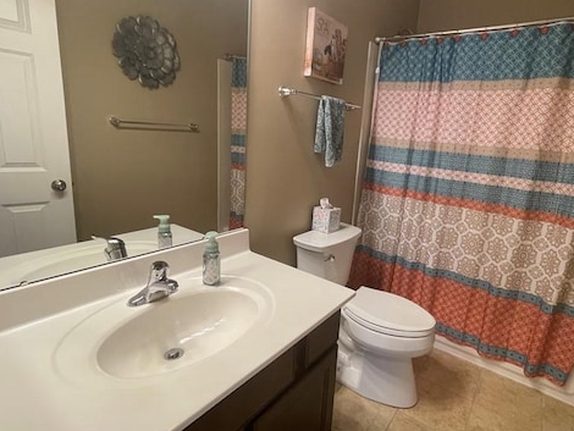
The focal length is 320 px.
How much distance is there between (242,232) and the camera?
1332mm

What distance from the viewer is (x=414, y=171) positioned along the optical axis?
5.99 ft

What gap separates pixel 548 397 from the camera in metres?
1.57

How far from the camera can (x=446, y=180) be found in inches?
67.2

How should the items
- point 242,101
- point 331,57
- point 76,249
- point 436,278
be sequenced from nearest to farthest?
1. point 76,249
2. point 242,101
3. point 331,57
4. point 436,278

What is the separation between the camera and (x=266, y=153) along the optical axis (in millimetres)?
1376

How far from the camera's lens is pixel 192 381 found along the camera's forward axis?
0.68m

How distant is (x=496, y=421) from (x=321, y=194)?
54.8 inches

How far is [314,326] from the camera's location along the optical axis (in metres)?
0.87

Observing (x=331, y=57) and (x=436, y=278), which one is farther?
(x=436, y=278)

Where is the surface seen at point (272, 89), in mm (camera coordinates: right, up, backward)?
(-47, 527, -1324)

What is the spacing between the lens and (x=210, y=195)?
1222 mm

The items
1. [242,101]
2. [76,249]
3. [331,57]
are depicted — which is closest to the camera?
[76,249]

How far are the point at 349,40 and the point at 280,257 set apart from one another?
1.19 metres

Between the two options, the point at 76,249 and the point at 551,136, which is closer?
the point at 76,249

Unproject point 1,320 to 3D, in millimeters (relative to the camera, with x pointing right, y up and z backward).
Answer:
(-636, -235, -835)

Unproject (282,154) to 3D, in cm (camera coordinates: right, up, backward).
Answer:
(-1, 28, -145)

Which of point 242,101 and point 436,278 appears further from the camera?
point 436,278

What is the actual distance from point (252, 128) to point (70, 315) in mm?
821

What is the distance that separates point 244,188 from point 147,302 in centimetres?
55

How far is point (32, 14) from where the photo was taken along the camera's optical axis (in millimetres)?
754

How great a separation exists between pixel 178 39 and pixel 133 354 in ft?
2.98

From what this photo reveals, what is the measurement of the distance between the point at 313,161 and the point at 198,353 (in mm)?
1013
